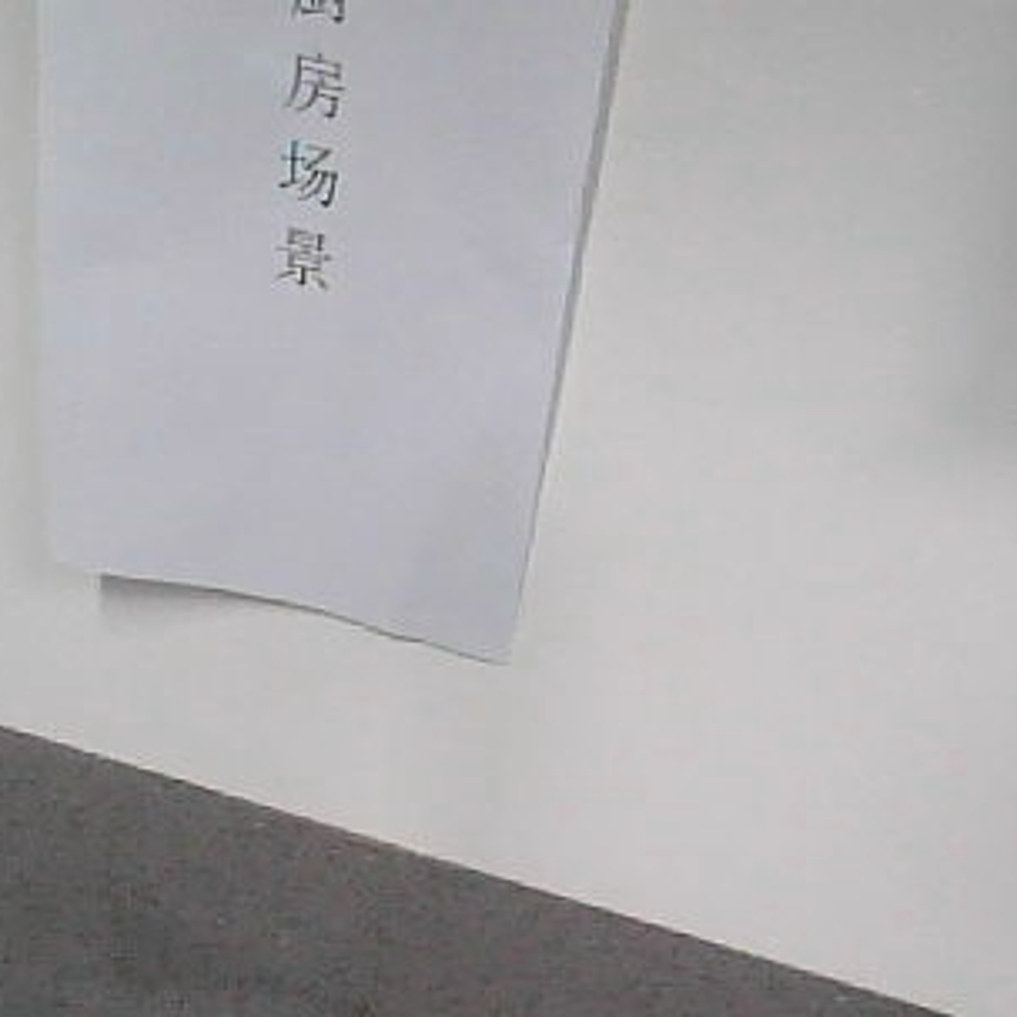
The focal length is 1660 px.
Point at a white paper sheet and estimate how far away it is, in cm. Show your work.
Location: (312, 202)
Edge pixels: (45, 329), (563, 329)
Size in the image = 563 − 45 = 518 px
Actual size ≈ 21.2 cm
Depth = focal length × actual size ÷ size in the image = 1660 × 21.2 ÷ 518 = 67.9 cm
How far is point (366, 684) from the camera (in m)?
0.75
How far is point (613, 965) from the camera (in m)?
0.74
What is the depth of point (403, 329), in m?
0.65
